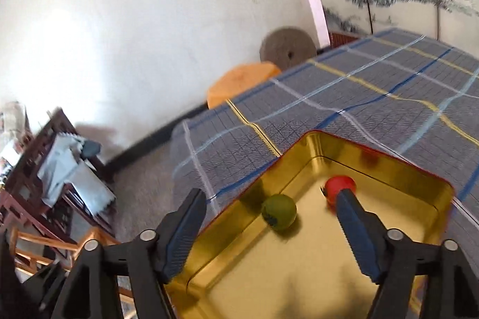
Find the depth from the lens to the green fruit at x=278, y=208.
~19.7 centimeters

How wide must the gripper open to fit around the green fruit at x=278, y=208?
~3.4 centimeters

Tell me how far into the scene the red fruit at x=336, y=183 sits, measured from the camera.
~20.4 centimeters

